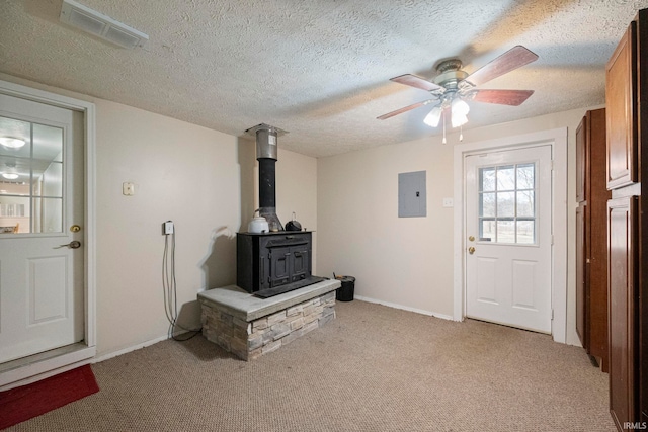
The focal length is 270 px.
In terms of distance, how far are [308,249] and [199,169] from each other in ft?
4.96

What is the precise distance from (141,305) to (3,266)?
3.15ft

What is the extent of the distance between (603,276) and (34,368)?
168 inches

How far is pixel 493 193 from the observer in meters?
3.04

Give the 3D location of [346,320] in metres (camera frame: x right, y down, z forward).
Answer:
(0.27, 1.23, 3.16)

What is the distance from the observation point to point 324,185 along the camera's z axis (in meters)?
4.37

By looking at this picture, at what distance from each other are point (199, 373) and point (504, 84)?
325cm

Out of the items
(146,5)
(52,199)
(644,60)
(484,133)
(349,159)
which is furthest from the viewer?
(349,159)

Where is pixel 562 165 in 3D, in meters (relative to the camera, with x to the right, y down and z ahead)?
(2.31, -0.49, 2.59)

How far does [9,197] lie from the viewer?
6.52 feet

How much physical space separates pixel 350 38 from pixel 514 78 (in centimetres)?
132

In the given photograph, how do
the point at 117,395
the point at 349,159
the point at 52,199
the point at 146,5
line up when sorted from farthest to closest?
the point at 349,159
the point at 52,199
the point at 117,395
the point at 146,5

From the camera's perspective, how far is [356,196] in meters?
4.02

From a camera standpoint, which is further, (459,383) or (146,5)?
(459,383)

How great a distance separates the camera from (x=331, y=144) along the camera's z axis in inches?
143

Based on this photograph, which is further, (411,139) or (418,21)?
(411,139)

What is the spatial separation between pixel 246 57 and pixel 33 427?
2540 millimetres

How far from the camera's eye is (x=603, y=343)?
2039mm

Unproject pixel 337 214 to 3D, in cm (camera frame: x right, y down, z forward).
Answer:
(22, -2, 424)

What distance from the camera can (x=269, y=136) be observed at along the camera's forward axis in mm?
2998

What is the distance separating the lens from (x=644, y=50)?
1.03 metres

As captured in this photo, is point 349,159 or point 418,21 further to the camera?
point 349,159

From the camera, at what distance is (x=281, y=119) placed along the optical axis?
9.07 ft
